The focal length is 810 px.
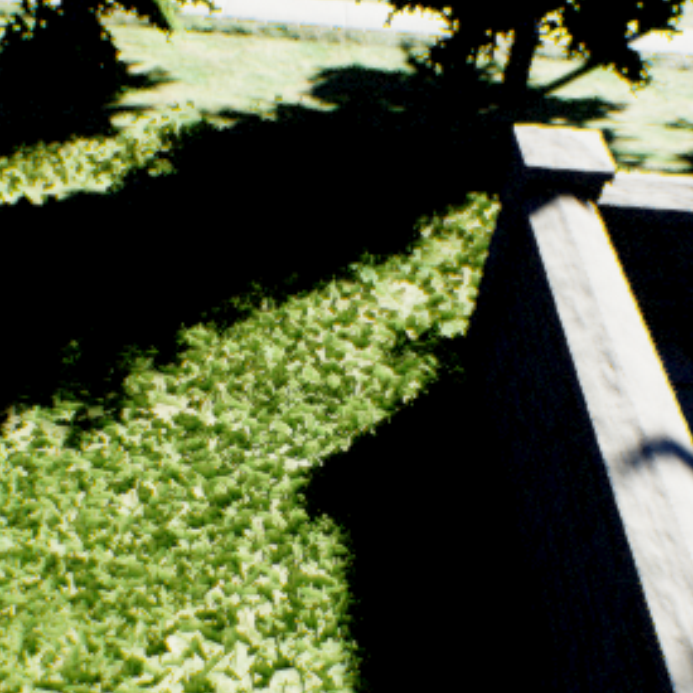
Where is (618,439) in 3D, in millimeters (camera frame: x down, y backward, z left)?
(357, -2956, -982)

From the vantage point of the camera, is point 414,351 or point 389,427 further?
point 414,351

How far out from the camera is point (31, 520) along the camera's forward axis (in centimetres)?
398

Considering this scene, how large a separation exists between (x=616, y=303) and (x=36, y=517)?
299 cm

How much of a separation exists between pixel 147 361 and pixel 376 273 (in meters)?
2.14

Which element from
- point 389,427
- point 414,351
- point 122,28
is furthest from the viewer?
point 122,28

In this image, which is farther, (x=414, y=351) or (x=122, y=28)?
(x=122, y=28)

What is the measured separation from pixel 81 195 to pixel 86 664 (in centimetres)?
564

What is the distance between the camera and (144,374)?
5.11m

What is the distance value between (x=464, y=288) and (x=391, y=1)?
14.8 ft

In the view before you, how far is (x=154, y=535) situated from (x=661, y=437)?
244 cm

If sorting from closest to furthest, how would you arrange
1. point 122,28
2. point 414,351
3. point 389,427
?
point 389,427 → point 414,351 → point 122,28

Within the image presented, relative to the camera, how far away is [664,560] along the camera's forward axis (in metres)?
2.53

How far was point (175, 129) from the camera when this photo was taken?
948cm

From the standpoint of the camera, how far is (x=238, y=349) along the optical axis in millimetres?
5493

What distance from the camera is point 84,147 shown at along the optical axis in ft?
29.2

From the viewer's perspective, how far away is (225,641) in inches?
136

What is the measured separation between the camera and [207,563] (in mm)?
3838

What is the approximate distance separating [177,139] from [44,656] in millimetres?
6902

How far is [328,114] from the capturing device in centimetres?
1015

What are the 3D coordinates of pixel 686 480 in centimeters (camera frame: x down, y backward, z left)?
(48, -279, -116)

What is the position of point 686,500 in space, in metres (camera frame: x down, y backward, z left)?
(0.53, -2.70, -1.13)
